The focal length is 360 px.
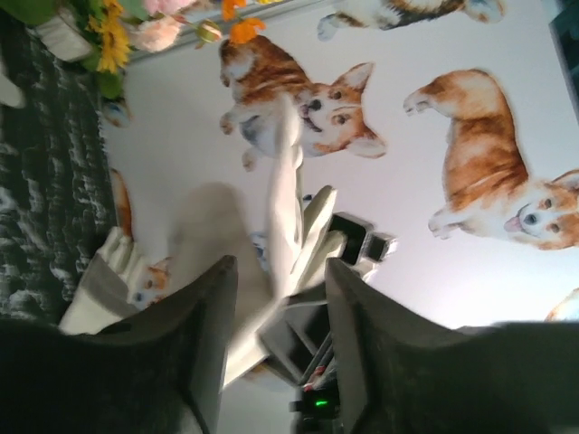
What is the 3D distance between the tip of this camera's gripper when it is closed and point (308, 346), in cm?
13.5

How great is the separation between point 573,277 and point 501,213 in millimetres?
164

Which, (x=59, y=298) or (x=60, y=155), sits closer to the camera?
(x=59, y=298)

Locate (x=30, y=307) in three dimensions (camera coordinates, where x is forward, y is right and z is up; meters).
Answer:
(0.500, -0.360, -0.125)

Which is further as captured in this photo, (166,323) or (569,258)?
(569,258)

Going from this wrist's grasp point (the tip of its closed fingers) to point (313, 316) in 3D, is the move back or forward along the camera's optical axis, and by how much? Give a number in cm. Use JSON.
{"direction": "forward", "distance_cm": 11.6}

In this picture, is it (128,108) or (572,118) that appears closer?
(572,118)

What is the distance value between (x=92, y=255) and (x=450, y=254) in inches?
26.67

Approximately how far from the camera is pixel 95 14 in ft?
1.951

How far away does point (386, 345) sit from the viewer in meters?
0.067

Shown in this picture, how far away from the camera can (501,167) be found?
679 mm

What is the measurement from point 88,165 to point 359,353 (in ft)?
2.412

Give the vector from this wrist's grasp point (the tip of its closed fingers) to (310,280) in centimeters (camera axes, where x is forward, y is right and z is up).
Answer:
(12.0, 2.2, -2.7)

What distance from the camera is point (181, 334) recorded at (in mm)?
77

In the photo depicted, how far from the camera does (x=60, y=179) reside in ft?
1.996

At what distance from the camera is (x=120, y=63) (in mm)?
694

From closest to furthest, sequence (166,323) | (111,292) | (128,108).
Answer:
(166,323) < (111,292) < (128,108)

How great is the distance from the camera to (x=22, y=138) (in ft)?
1.794

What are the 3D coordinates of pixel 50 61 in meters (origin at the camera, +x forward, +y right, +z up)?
(0.645, -0.428, 0.292)

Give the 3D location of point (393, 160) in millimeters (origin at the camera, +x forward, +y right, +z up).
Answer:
(722, 225, 122)

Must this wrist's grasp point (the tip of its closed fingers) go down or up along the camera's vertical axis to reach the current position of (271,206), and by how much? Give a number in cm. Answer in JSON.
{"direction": "up", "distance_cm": 2.8}

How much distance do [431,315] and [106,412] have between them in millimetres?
726

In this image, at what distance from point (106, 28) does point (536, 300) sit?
3.043ft

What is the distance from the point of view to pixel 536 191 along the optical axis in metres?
0.663

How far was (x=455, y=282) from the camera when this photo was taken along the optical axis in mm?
682

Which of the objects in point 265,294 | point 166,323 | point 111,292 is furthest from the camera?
point 111,292

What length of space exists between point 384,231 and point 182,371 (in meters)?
0.679
